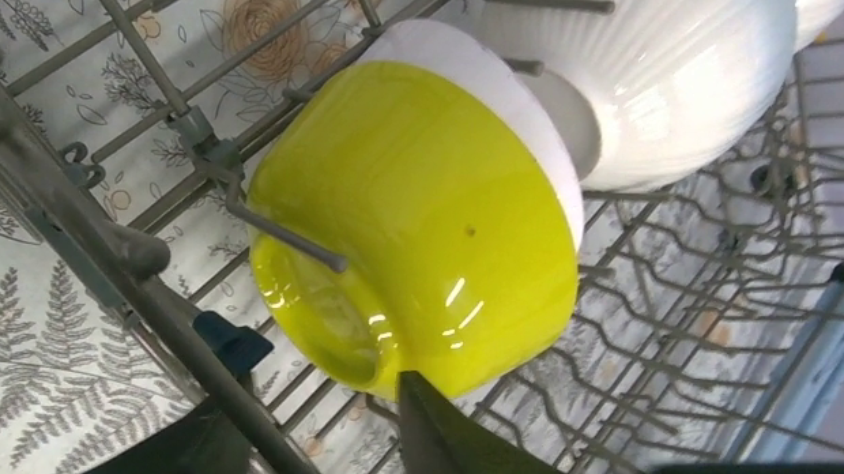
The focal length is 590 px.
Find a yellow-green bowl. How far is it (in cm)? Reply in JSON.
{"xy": [400, 177], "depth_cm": 14.7}
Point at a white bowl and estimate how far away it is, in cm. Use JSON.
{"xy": [718, 52], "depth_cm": 18.4}
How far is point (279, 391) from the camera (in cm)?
28.5
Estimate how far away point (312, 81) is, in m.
0.259
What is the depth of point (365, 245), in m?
0.148
